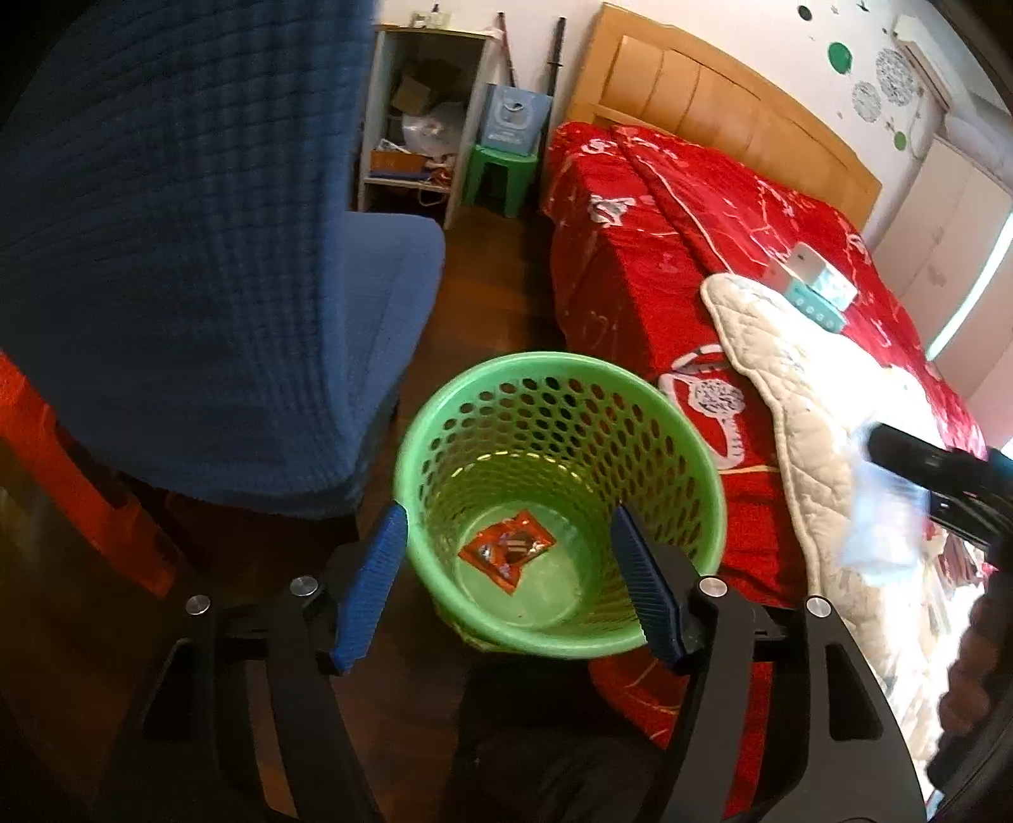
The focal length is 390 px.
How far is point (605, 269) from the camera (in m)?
0.626
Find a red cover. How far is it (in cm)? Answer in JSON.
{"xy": [665, 240], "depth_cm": 61.2}
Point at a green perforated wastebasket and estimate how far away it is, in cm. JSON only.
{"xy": [665, 443], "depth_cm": 35.3}
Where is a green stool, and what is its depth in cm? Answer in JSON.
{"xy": [514, 195], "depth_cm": 144.5}
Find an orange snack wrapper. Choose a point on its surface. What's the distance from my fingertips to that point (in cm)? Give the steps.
Where the fingertips would meet: at (508, 510), depth ≈ 13.1 cm
Orange snack wrapper: at (506, 549), depth ≈ 46.6 cm
Forward = object depth - fingertip depth = 46.6 - 13.1 = 33.5 cm
Right of the fingertips ≈ -0.3 cm
Down from the fingertips ≈ 14.1 cm
Distance = √(forward² + right² + down²) = √(33.5² + (-0.3)² + 14.1²) = 36.3 cm
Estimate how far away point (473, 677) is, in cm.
52.0
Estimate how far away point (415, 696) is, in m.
0.490
